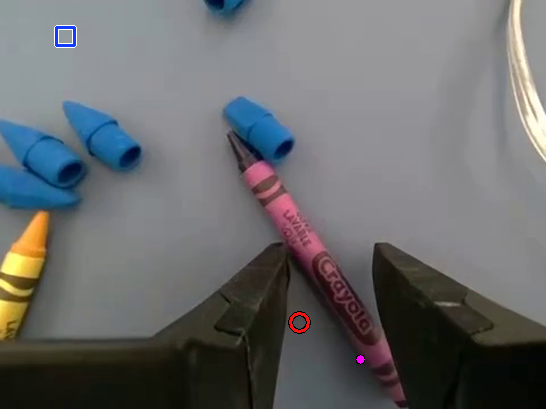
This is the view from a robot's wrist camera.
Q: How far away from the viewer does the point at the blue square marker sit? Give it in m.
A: Depth: 0.110 meters.
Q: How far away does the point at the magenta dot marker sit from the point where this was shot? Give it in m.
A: 0.102 meters or so.
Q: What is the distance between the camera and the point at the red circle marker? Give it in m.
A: 0.102 meters.
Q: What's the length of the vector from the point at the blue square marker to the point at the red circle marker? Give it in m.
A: They're about 0.107 meters apart.
